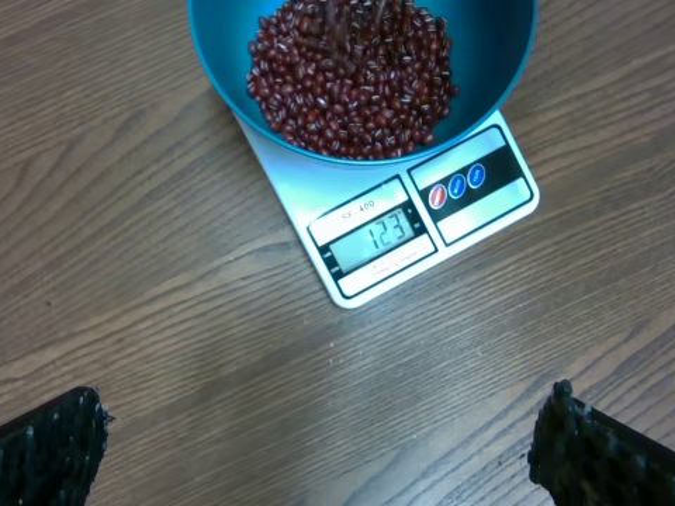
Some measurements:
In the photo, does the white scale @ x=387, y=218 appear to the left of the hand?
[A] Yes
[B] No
B

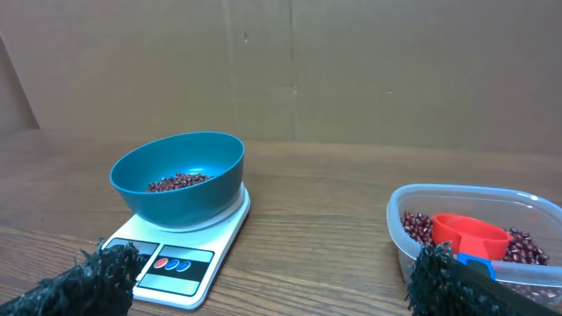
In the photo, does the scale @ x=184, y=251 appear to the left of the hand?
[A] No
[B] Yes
B

